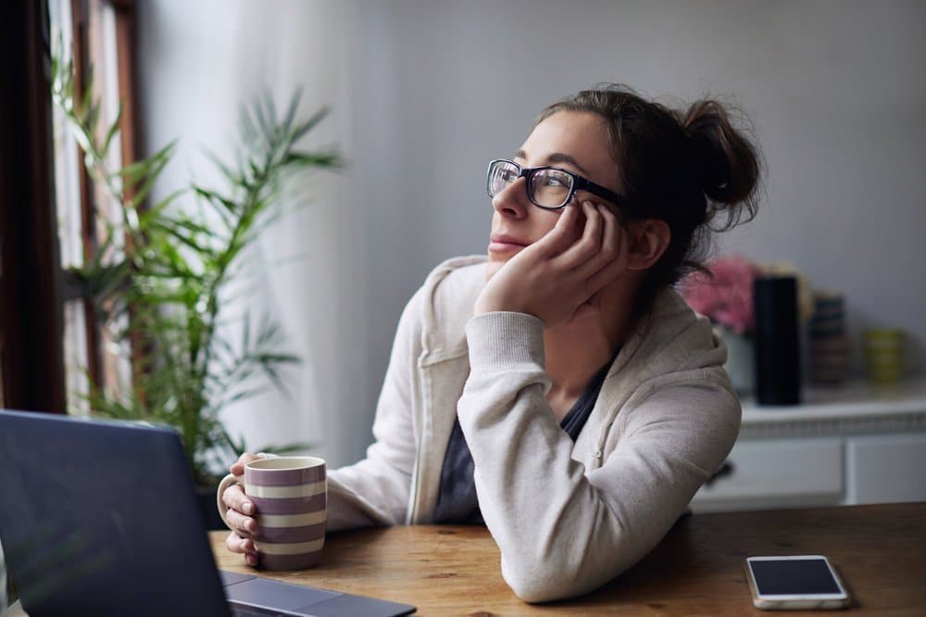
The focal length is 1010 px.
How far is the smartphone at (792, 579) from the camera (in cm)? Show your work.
Edges: (749, 583), (843, 582)
Actual size across the view ≈ 9.2 cm
Size in the image = √((843 − 749)² + (583 − 582)²) = 94 px
Distance from the camera = focal length × actual size / size in the image = 1010 × 9.2 / 94 = 98.9 cm
